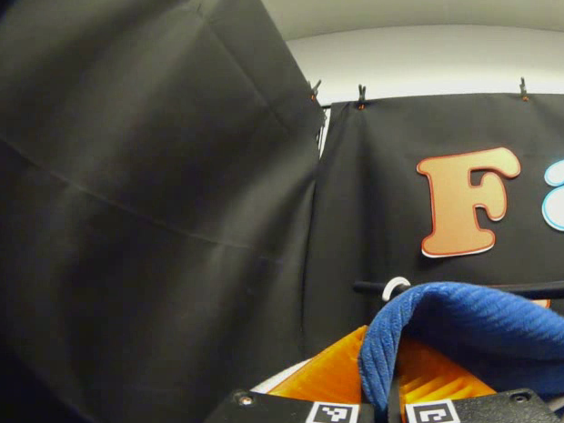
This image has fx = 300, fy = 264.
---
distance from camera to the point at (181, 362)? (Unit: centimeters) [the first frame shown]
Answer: 45.7 centimetres
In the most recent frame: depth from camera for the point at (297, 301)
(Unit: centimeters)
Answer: 74.6 centimetres
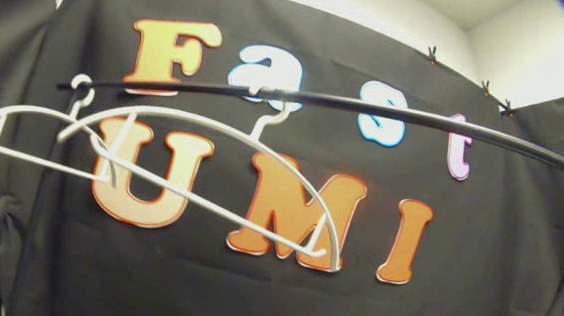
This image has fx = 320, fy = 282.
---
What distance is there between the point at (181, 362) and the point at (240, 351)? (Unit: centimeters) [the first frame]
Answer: 16.2 centimetres
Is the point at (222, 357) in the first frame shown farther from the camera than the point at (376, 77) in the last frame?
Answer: no
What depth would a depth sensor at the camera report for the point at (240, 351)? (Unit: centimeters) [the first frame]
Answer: 58.1 centimetres
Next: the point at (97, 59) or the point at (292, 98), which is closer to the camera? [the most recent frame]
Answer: the point at (292, 98)
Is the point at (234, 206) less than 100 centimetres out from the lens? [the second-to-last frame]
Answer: yes
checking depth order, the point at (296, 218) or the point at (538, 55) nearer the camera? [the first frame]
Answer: the point at (296, 218)
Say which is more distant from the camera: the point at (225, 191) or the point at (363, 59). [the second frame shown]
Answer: the point at (363, 59)
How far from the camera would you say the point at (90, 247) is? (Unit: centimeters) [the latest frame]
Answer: 73.4 centimetres
